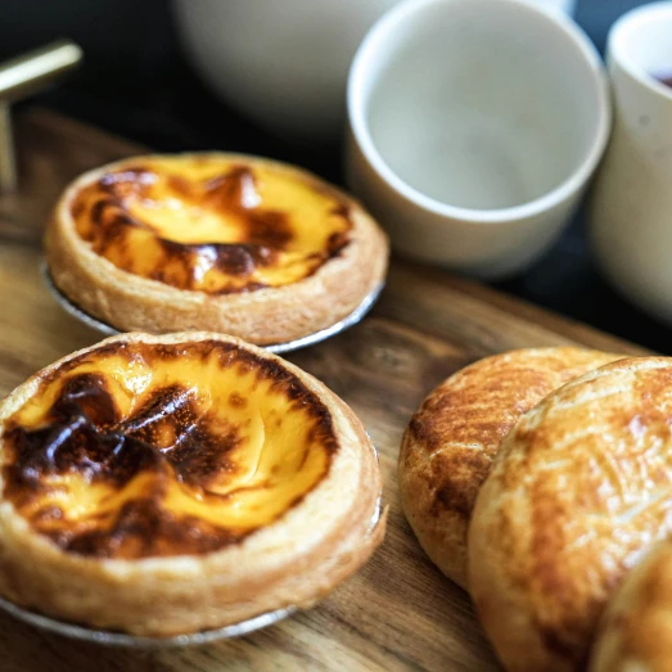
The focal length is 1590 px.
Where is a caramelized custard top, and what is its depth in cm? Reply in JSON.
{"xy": [163, 450], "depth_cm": 31.0}
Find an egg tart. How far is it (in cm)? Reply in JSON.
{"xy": [167, 487], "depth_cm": 29.0}
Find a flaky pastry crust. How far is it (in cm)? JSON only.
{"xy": [186, 576], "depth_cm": 27.5}
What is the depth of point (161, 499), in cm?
28.5
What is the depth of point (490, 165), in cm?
43.2
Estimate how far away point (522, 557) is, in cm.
28.0
